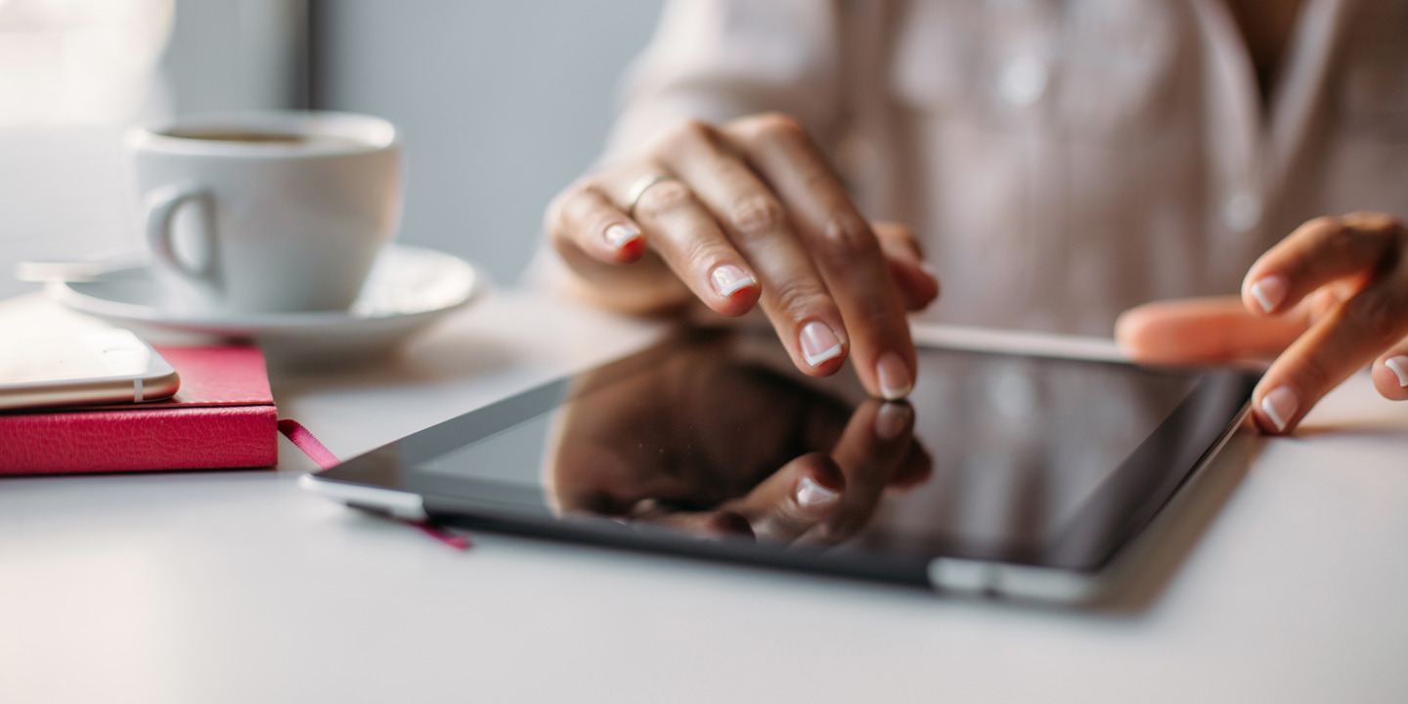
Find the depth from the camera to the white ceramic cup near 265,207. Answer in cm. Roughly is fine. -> 53cm
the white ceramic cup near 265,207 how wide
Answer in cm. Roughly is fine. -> 9cm
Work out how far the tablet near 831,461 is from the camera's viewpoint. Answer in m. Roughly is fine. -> 0.42m
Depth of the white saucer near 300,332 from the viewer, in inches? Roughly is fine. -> 21in
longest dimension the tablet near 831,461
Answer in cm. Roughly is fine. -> 25cm
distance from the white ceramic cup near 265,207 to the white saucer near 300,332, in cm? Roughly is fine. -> 5cm
